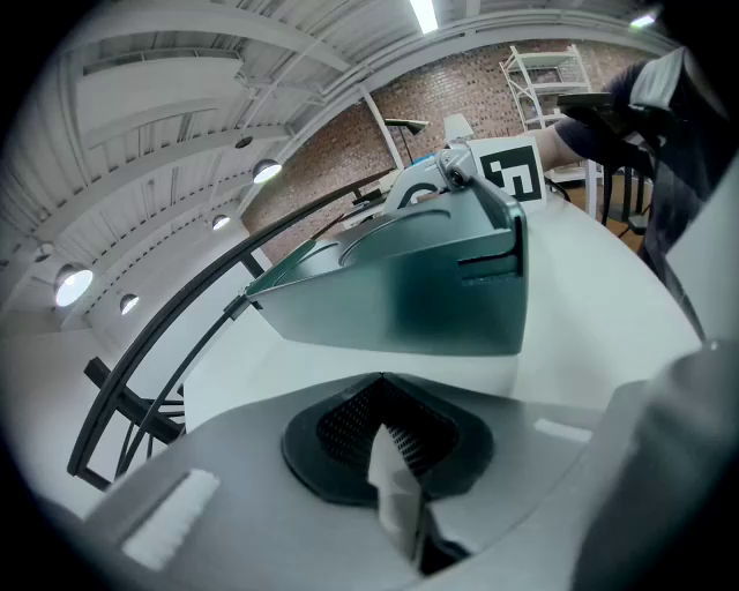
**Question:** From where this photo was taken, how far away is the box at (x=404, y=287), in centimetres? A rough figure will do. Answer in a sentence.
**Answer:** Along the camera's viewing axis, the box at (x=404, y=287) is 10 cm out.

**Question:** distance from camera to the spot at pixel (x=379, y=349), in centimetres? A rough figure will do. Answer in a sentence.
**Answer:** Looking through the camera, the spot at pixel (x=379, y=349) is about 16 cm away.

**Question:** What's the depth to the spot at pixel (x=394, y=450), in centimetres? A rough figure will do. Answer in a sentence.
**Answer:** The image puts the spot at pixel (x=394, y=450) at a depth of 9 cm.

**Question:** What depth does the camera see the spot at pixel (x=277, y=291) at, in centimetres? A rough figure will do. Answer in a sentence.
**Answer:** The z-distance from the camera to the spot at pixel (x=277, y=291) is 16 cm.

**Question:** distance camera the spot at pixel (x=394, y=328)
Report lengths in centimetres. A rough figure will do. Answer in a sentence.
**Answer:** The image puts the spot at pixel (x=394, y=328) at a depth of 13 cm.

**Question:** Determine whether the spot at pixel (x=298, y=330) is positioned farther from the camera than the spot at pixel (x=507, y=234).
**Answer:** Yes

